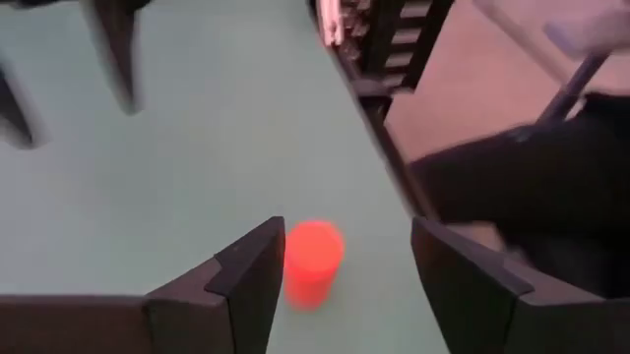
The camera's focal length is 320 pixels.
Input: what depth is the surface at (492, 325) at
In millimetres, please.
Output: I'd say 65 mm.
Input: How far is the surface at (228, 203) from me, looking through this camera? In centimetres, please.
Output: 23.3 cm.
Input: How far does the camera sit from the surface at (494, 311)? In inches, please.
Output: The depth is 2.5 in.
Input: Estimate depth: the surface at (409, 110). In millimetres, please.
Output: Approximately 1281 mm.
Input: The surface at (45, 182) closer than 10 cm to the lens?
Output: no
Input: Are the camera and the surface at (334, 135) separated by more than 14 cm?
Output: yes
